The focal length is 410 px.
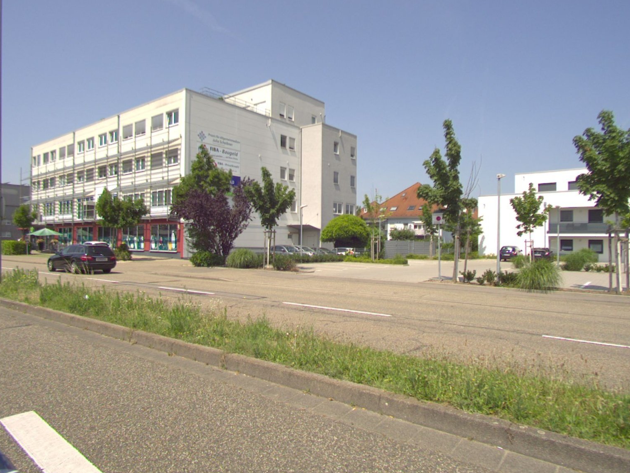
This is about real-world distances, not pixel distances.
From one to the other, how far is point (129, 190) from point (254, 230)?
478 inches

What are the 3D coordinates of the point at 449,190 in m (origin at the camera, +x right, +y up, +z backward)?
(4.85, 1.62, -15.10)

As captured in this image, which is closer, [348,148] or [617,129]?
[617,129]

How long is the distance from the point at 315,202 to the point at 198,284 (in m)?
30.1

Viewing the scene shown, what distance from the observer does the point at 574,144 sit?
1290 centimetres

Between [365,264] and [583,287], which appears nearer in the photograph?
[583,287]

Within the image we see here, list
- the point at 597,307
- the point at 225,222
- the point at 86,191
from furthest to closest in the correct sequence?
the point at 86,191, the point at 225,222, the point at 597,307

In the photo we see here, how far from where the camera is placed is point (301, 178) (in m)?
46.8

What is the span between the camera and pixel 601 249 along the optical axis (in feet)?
137

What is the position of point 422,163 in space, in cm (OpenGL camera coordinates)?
(435, 289, -1685)

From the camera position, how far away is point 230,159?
3896 centimetres

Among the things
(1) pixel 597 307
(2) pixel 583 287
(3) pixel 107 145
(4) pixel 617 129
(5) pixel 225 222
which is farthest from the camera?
(3) pixel 107 145

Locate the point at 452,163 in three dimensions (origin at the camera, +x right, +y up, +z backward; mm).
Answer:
(5052, 2609, -15311)

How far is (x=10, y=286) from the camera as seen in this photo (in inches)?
445

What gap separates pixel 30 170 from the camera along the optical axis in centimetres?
5735

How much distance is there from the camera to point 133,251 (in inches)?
1569

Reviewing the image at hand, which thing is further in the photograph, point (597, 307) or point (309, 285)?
point (309, 285)

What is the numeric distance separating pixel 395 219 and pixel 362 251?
35.9 m

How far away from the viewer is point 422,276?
746 inches

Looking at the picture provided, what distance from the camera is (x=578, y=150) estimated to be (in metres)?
13.7

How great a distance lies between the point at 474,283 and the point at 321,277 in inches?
251

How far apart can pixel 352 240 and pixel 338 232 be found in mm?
2521

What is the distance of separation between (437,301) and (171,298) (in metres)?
7.43
